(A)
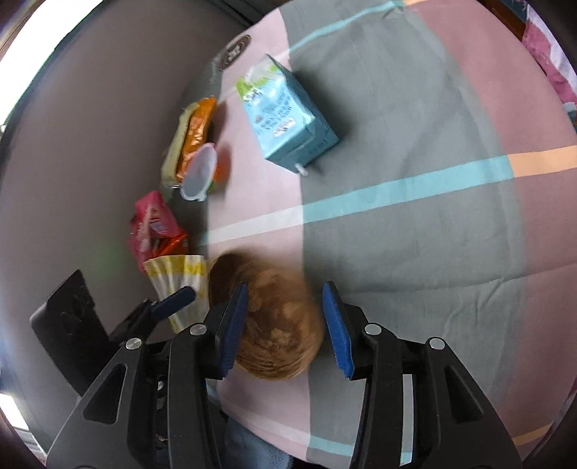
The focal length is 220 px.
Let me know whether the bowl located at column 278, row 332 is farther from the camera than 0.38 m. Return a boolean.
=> False
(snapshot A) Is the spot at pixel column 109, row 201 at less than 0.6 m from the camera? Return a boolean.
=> True
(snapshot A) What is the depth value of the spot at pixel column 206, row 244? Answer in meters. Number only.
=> 0.250
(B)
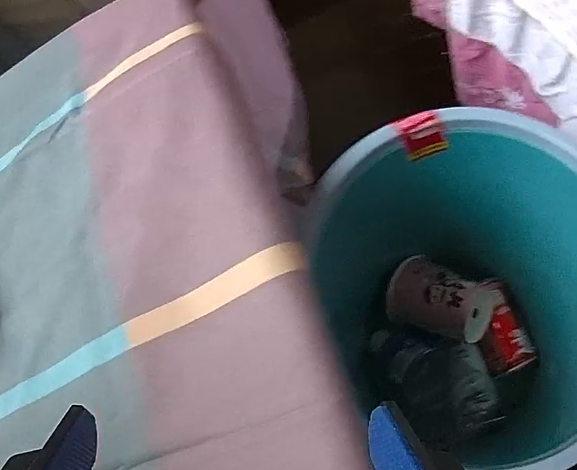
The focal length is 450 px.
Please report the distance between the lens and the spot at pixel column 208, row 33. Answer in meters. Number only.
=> 0.320
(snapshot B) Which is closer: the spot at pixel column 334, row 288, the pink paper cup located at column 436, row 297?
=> spot at pixel column 334, row 288
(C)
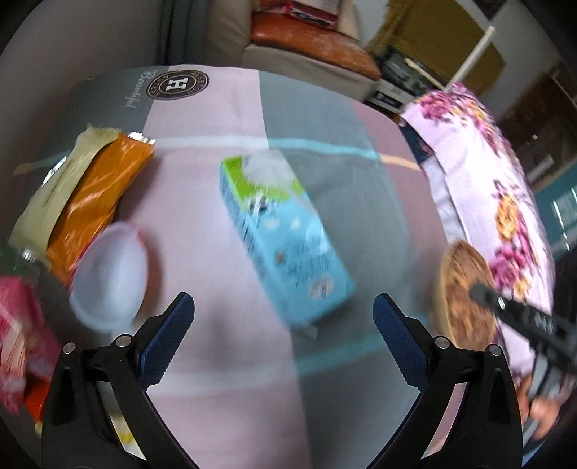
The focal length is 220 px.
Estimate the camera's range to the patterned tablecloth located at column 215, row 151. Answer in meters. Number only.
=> 0.190
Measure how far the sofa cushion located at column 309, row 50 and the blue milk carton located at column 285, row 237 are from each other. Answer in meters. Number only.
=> 0.943
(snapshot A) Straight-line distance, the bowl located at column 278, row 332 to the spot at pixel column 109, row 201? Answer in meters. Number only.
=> 0.451
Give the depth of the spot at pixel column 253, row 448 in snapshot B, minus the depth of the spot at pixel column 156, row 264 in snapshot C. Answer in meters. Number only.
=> 0.037
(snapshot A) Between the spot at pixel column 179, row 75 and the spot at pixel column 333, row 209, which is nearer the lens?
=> spot at pixel column 333, row 209
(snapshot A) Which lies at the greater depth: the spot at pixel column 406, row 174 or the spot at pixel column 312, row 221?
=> spot at pixel column 312, row 221
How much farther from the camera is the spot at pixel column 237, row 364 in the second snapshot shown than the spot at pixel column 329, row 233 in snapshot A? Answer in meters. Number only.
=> 0.040
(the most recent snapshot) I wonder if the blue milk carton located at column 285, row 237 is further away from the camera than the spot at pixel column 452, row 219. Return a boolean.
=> False
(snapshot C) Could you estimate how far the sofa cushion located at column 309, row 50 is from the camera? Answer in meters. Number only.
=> 0.677
